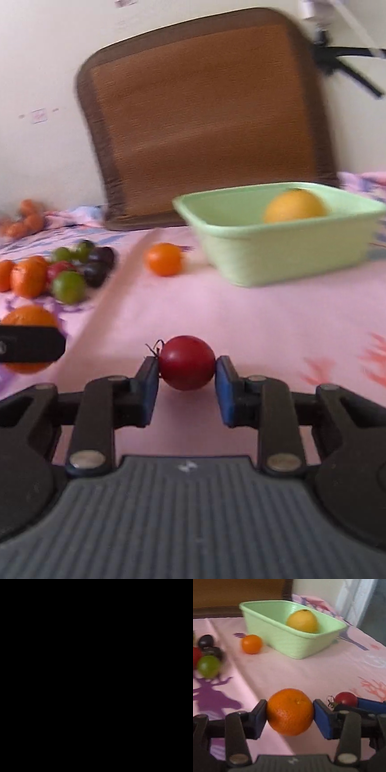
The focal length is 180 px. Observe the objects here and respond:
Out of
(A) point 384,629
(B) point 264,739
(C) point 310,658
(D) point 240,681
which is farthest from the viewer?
(A) point 384,629

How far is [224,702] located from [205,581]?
36.7 centimetres

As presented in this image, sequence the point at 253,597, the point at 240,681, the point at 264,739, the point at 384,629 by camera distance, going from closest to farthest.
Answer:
the point at 264,739, the point at 240,681, the point at 253,597, the point at 384,629

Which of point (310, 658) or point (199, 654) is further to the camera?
point (310, 658)

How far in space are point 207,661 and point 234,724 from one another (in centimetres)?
14.0

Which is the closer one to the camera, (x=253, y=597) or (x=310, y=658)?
(x=310, y=658)

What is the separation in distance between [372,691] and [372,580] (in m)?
0.49

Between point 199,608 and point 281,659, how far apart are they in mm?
266

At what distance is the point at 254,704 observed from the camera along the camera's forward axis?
198 millimetres

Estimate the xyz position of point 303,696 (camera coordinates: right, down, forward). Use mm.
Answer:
(11, 16, 142)

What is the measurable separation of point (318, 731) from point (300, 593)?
53.2cm

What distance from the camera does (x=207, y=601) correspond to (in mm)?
422

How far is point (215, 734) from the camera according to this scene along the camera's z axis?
0.308 ft

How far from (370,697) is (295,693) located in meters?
0.18

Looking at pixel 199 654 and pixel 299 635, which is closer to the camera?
pixel 199 654

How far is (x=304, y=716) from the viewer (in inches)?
5.19

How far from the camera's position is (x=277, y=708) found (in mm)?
132

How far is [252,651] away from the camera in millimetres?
279

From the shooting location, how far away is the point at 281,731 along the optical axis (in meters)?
0.13

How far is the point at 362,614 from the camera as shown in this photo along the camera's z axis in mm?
640

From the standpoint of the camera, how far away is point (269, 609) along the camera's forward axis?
1.300 ft

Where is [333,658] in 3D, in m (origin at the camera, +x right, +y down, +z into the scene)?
(0.086, -0.033, 0.347)

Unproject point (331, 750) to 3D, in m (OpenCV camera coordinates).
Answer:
(0.043, 0.080, 0.179)
